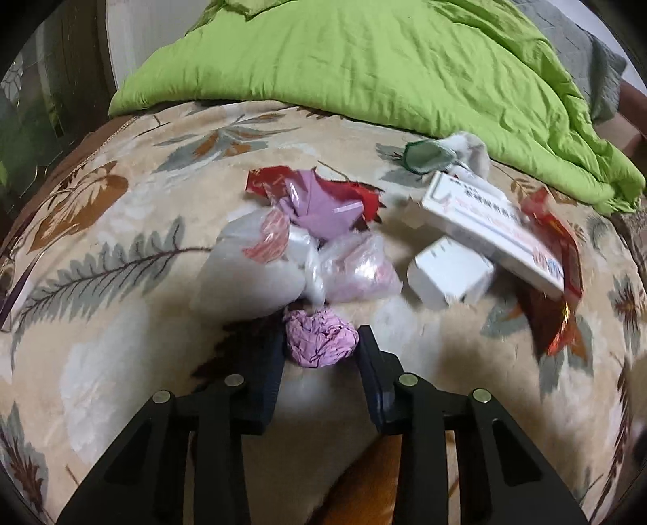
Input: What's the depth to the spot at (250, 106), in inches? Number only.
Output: 11.1
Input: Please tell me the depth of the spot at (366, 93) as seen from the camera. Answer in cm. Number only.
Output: 27.6
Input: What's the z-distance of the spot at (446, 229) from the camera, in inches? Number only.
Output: 5.1
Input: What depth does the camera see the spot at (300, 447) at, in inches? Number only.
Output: 3.5
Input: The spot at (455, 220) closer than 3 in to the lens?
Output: No
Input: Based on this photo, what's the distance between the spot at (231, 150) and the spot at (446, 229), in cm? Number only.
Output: 21.4
